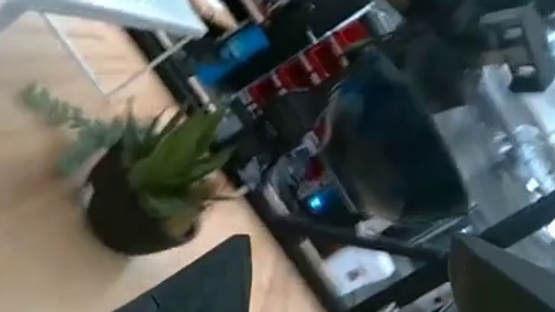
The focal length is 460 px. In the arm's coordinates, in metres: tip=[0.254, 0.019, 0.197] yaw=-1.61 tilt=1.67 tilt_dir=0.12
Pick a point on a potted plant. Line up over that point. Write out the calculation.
Potted plant: at (144, 174)
Spot straight below the gripper: below the picture
Gap right in the picture ≈ -0.059 m
Gap up in the picture ≈ 0.227 m
Picture right, in the arm's axes = (cos(yaw), sin(yaw)) = (cos(-1.61), sin(-1.61)) = (-0.039, -0.999)
Picture up, in the arm's axes = (-sin(yaw), cos(yaw)) = (0.999, -0.039)
Move = gap right · picture right + gap up · picture up = -0.059 · (-0.039, -0.999) + 0.227 · (0.999, -0.039) = (0.229, 0.050) m
Target = tip + move = (0.254, 0.019) + (0.229, 0.050) = (0.483, 0.069) m
Length of the move = √(0.229² + 0.050²) = 0.234 m
Lined up already (within 0.02 m)? 0.234 ≥ 0.02, so no
